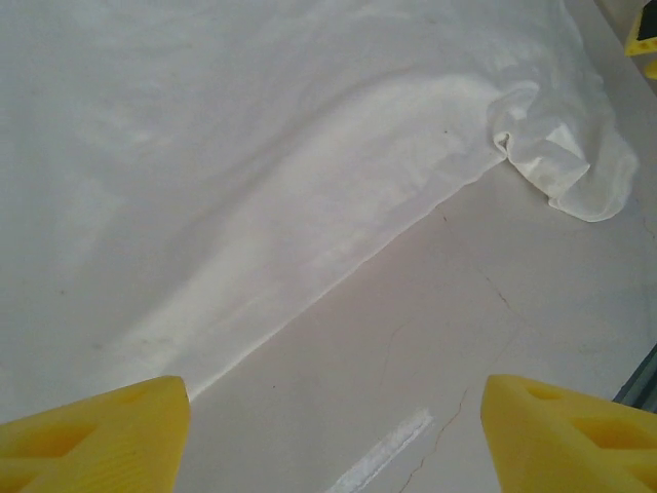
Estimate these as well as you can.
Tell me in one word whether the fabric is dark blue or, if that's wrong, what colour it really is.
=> White
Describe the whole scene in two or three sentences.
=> A white cloth is spread over a pale surface, with one part bunched up near the upper right. The surface has thin cracks and a light streak near the bottom. Two yellow gripper fingers reach in from the lower corners.
Find the depth of the crumpled knot at 565,154.
=> I'd say 36.3cm.
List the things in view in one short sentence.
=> A white cloth, a pale cracked surface, yellow gripper fingers and a dark strip at the right edge are in view.
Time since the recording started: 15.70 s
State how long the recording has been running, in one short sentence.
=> The recording has been running for 15.70 s.
